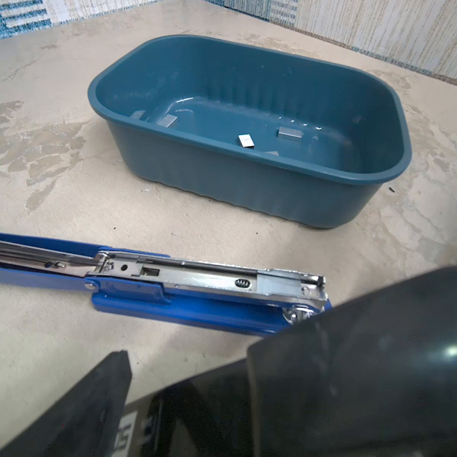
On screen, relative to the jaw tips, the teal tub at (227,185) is higher.
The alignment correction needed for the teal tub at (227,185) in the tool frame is 0.9 cm to the left and 2.1 cm up.
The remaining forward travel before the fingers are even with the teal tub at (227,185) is 12.7 cm.
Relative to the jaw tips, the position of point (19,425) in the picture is lower.
